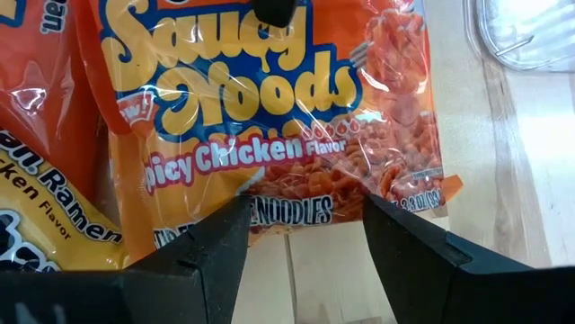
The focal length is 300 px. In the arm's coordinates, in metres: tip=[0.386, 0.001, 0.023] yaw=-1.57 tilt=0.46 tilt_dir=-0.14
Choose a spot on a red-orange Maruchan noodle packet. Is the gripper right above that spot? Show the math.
Red-orange Maruchan noodle packet: at (270, 118)
Spot straight below the gripper: (314, 211)
Error right in the image ≈ -0.017 m
Error up in the image ≈ 0.031 m
Image right, in the arm's axes = (cos(yaw), sin(yaw)) = (cos(-1.57), sin(-1.57)) = (0.001, -1.000)
Image up, in the arm's axes = (-sin(yaw), cos(yaw)) = (1.000, 0.001)
Move = error right × image right + error up × image up = -0.017 × (0.001, -1.000) + 0.031 × (1.000, 0.001) = (0.031, 0.017) m
New position = tip + move = (0.386, 0.001) + (0.031, 0.017) = (0.417, 0.018) m
Length of the move = √(0.031² + 0.017²) = 0.035 m
Lined up (within 0.02 m)? 0.035 ≥ 0.02, so no
